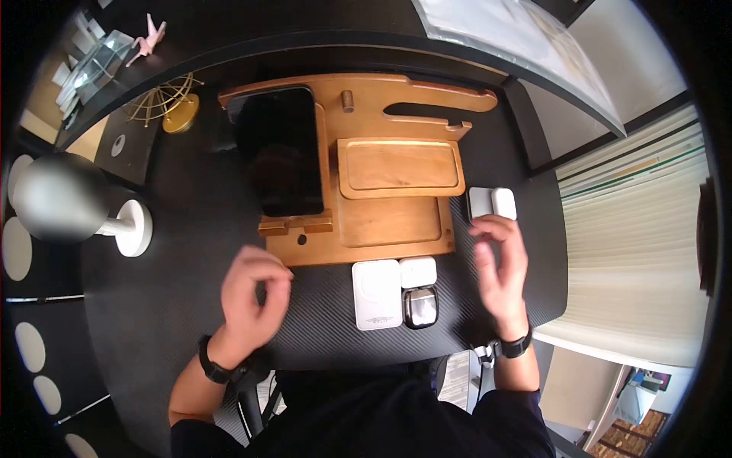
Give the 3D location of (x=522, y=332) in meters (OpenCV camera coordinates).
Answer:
(0.231, 0.137, 0.251)

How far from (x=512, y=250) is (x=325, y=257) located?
23.7 centimetres

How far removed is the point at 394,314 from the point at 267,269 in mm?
190

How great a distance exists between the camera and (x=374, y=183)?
27.3cm

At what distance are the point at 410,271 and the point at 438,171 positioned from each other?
0.462 feet

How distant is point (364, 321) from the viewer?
308 millimetres

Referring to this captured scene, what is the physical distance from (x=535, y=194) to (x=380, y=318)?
1.273ft

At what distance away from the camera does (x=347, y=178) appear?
269 mm

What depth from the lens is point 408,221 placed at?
32.9cm

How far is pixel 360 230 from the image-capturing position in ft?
1.057

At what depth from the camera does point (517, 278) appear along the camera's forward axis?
22.6 cm

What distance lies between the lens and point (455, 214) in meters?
0.355

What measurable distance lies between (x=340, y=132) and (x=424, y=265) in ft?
0.687

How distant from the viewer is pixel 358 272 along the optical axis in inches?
12.33

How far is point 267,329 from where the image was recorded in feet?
0.706

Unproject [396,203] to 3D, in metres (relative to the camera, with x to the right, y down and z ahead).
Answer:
(0.053, -0.047, 0.329)

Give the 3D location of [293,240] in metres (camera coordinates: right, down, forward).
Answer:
(-0.091, 0.006, 0.314)
